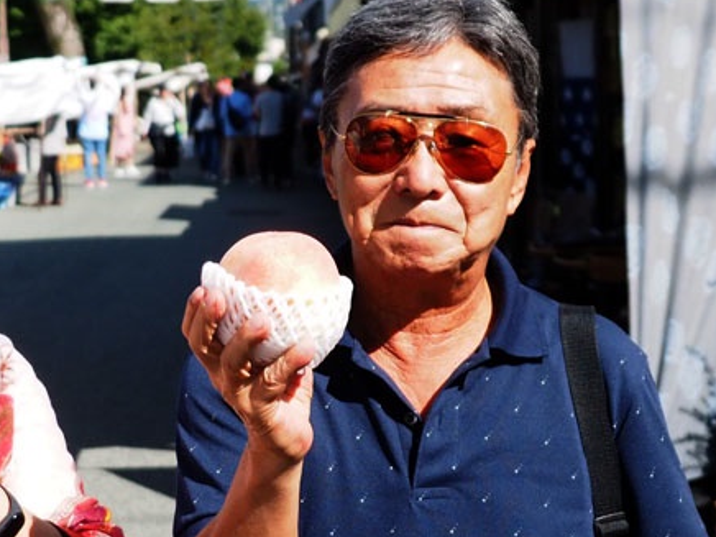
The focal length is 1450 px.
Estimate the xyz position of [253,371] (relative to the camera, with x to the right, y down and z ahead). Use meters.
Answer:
(-0.11, 0.11, 1.52)

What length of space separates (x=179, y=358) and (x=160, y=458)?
2.78 metres

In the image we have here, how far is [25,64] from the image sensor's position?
2389cm

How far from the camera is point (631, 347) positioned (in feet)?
6.95

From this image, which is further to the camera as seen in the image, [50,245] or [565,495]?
[50,245]

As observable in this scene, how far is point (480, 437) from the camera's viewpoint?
195 cm

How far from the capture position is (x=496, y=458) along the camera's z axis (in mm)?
1942

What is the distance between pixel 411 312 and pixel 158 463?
5.73 m

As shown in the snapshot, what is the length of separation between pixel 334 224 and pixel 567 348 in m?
15.4

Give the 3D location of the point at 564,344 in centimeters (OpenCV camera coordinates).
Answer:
(28, 10, 206)

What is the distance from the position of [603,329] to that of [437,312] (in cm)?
24

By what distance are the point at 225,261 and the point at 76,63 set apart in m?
28.4

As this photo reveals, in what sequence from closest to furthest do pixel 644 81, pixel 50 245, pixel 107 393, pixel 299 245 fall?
pixel 299 245 < pixel 644 81 < pixel 107 393 < pixel 50 245

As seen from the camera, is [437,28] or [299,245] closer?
[299,245]

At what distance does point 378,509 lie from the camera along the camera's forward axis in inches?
74.9

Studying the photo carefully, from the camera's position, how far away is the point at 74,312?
1226 centimetres

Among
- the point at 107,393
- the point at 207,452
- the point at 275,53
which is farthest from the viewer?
the point at 275,53

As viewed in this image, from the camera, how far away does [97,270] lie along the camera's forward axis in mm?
14910

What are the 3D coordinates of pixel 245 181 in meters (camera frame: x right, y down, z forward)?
(-2.12, -1.64, 27.35)

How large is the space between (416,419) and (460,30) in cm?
54

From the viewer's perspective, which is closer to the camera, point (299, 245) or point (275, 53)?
point (299, 245)

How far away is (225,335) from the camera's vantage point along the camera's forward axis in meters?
1.54

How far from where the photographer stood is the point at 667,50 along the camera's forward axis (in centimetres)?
560
